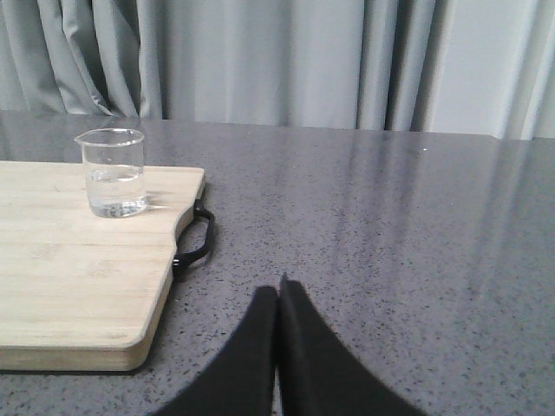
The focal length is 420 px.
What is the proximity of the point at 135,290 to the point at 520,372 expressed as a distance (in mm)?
217

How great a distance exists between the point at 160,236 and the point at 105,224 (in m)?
0.05

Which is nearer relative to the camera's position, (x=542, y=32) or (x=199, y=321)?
(x=199, y=321)

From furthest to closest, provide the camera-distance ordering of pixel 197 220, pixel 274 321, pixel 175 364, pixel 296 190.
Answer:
pixel 296 190
pixel 197 220
pixel 175 364
pixel 274 321

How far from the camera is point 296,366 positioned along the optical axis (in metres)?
0.08

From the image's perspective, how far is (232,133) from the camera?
69.0 cm

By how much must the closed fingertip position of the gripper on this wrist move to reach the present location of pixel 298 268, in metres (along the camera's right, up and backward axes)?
(0.013, -0.020, -0.198)

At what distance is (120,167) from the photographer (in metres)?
0.33

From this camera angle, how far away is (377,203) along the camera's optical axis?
0.44 metres

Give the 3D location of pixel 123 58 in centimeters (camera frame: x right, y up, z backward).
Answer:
(-26.3, 23.4, -71.5)

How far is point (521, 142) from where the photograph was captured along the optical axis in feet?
2.35

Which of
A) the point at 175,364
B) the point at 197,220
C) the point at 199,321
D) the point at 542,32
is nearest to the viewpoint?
the point at 175,364

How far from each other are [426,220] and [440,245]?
50 millimetres

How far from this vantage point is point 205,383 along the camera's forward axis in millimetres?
70

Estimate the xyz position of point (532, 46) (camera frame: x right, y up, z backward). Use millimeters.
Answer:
(405, 244, -687)

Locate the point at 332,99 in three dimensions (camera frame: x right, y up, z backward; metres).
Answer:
(0.092, 0.175, -0.750)

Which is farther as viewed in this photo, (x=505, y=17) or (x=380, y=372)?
(x=505, y=17)

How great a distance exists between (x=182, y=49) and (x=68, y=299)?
23.32 inches

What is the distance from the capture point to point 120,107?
2.465 feet

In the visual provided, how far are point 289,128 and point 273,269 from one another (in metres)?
0.47

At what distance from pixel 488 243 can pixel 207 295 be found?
0.806 ft

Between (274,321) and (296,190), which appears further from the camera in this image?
(296,190)

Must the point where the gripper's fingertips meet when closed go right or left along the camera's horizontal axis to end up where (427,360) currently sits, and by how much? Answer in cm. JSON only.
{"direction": "right", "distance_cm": 7.9}

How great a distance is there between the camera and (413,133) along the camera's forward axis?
2.463 feet

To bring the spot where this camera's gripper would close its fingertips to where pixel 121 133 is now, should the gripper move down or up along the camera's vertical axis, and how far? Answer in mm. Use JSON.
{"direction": "up", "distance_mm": 87}

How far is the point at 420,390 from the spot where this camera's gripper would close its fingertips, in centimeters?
13.6

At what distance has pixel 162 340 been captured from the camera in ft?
0.78
